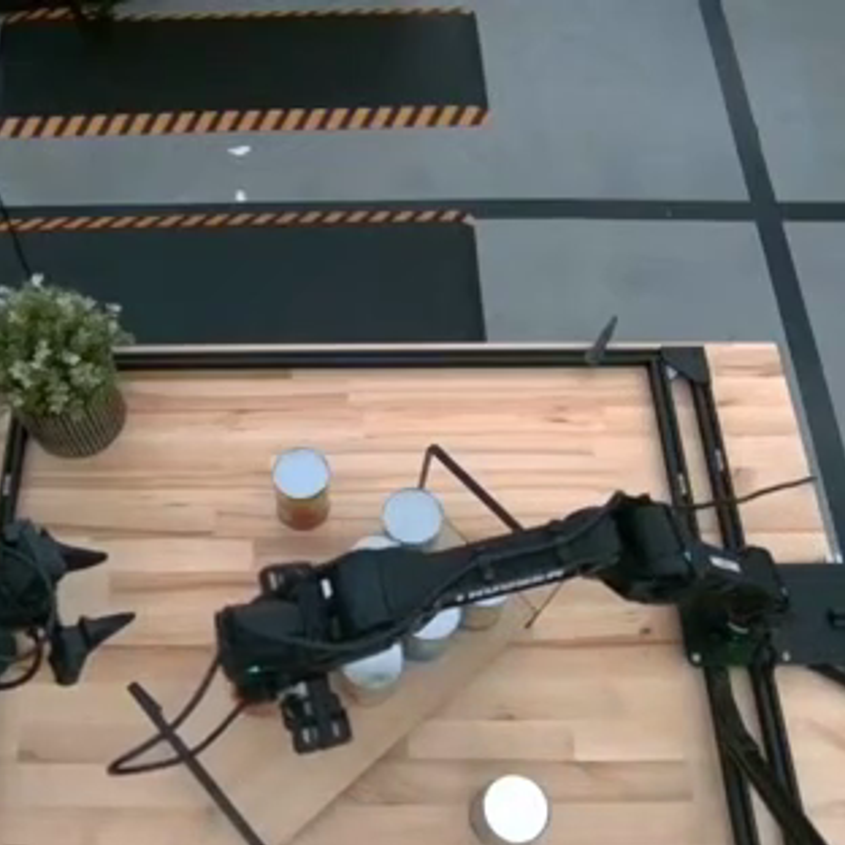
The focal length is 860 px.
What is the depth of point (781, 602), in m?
0.895
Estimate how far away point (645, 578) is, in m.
0.693
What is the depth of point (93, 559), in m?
0.944
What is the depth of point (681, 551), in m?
0.721
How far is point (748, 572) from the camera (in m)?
0.881
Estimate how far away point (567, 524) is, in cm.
68.6
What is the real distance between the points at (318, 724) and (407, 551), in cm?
21.5
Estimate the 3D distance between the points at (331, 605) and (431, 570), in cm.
10.1
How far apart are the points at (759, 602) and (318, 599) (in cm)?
48.7
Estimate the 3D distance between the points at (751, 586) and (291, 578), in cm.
46.3
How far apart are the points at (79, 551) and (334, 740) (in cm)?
34.5
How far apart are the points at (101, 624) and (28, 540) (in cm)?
11.6
